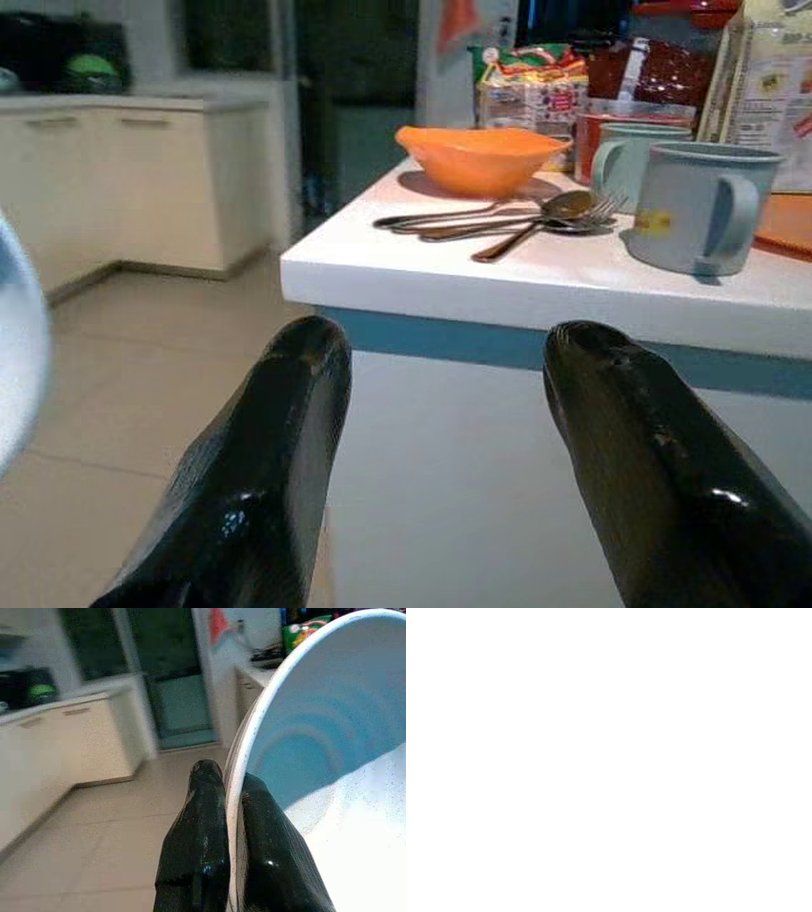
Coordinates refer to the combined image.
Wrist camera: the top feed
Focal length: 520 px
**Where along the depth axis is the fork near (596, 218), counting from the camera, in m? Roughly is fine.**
approximately 0.46 metres

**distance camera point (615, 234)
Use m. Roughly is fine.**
approximately 0.45 metres

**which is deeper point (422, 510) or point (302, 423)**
point (422, 510)

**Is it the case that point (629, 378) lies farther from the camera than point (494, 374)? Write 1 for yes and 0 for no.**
0

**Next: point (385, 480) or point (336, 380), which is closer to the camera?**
point (336, 380)

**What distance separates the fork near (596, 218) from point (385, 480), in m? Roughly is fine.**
approximately 0.30 metres

